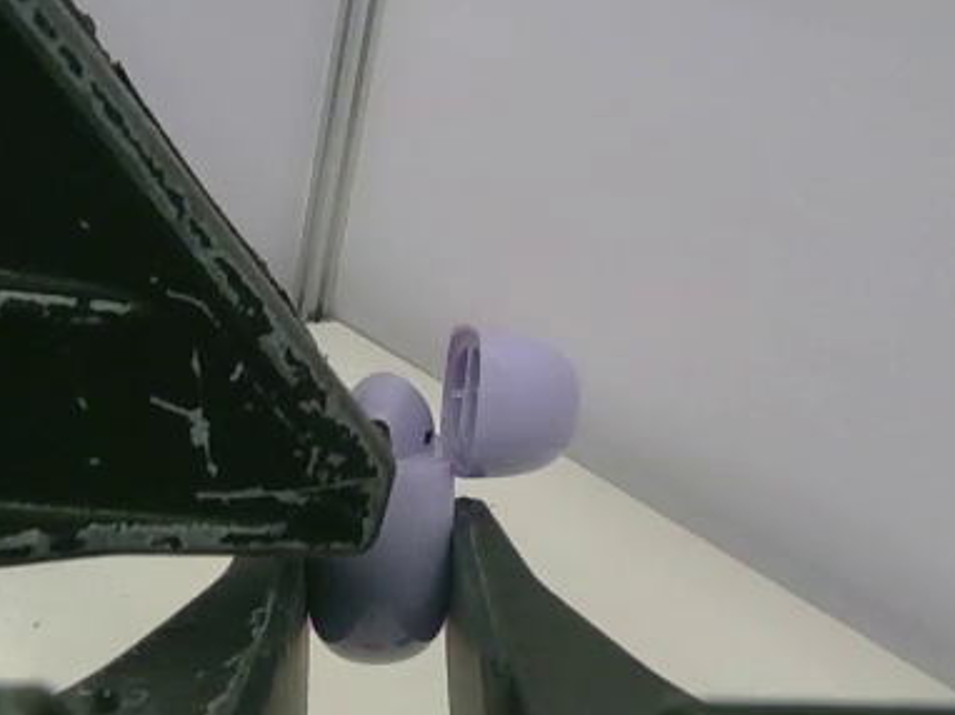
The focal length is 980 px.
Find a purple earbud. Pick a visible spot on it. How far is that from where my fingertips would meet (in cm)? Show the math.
Where the fingertips would meet: at (384, 520), depth: about 14.9 cm
Purple earbud: at (508, 408), depth: about 12.4 cm
Ahead = object depth - fingertip depth = 12.4 - 14.9 = -2.5 cm
Right of the fingertips: about 1.6 cm
Down from the fingertips: about -1.7 cm
Total distance = sqrt(ahead^2 + right^2 + down^2) = sqrt((-2.5)^2 + 1.6^2 + (-1.7)^2) = 3.4 cm
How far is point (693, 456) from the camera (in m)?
0.703
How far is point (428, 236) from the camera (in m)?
0.867
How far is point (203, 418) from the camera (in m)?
0.091
